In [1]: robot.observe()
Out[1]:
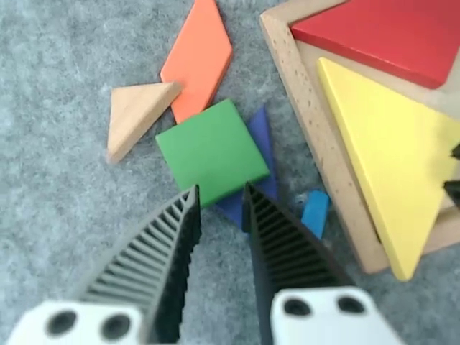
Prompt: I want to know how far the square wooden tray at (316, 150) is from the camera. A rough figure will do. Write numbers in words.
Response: Fifteen centimetres

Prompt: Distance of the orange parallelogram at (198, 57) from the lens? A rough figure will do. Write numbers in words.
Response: Sixteen centimetres

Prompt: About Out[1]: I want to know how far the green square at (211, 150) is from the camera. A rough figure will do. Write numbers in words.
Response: Fourteen centimetres

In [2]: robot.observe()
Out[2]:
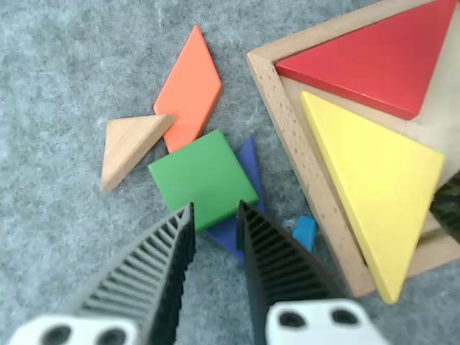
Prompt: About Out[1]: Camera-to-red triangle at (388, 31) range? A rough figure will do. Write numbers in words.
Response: Sixteen centimetres

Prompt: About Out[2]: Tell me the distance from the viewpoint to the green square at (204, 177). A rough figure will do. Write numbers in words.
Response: Fourteen centimetres

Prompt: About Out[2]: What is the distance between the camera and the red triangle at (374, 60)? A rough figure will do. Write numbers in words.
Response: Fifteen centimetres

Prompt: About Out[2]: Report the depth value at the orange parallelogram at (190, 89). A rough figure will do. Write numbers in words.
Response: Sixteen centimetres

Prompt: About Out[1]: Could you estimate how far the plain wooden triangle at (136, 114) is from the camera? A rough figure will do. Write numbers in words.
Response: Fifteen centimetres

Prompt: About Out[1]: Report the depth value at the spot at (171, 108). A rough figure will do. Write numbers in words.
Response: Sixteen centimetres

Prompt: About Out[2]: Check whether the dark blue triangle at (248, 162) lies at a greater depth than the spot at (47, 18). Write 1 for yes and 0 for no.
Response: 0

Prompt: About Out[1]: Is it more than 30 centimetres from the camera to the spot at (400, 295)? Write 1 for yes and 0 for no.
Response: 0

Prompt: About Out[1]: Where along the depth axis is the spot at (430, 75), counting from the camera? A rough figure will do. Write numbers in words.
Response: Fifteen centimetres

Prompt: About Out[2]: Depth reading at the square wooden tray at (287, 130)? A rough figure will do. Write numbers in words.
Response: Fifteen centimetres

